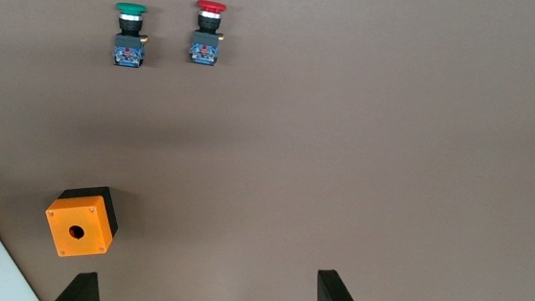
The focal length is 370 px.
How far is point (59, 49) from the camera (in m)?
0.503
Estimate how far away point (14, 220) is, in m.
0.590
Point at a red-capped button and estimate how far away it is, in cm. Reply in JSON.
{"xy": [208, 31], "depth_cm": 48.1}
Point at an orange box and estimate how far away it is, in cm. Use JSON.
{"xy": [82, 223], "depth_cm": 52.2}
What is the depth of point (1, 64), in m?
0.509
